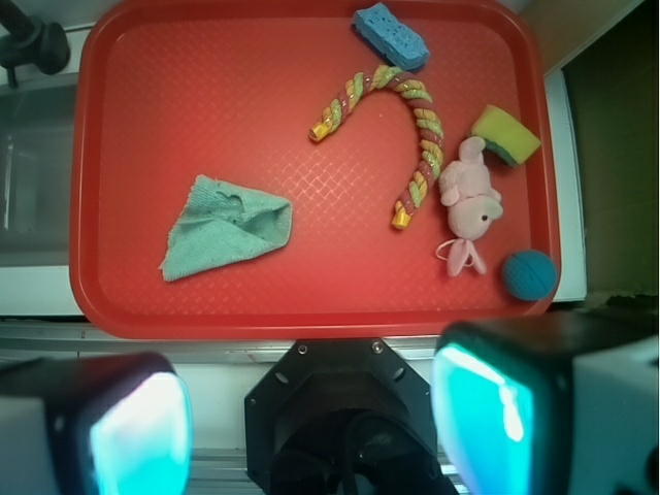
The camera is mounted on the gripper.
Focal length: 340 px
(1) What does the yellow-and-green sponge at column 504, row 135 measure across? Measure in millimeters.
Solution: It measures about 34 millimeters.
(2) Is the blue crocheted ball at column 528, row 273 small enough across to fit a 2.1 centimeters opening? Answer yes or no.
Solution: No
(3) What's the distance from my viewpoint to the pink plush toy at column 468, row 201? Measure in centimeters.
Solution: Roughly 27.1 centimeters.
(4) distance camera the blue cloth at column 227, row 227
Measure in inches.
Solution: About 11.1 inches.
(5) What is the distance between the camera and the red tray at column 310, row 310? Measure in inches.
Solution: It's roughly 11.5 inches from the lens.
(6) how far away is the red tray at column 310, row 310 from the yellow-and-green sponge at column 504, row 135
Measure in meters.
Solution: Around 0.219 meters.
